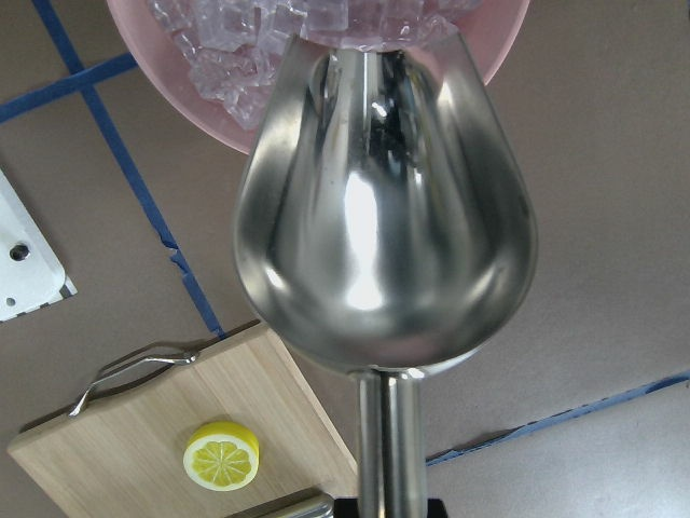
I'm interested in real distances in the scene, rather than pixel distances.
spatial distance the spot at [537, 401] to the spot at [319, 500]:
21.1 centimetres.
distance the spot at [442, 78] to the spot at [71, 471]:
45.0 centimetres.
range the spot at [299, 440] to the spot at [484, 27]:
33.8 centimetres.
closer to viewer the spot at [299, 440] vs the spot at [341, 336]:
The spot at [341, 336].
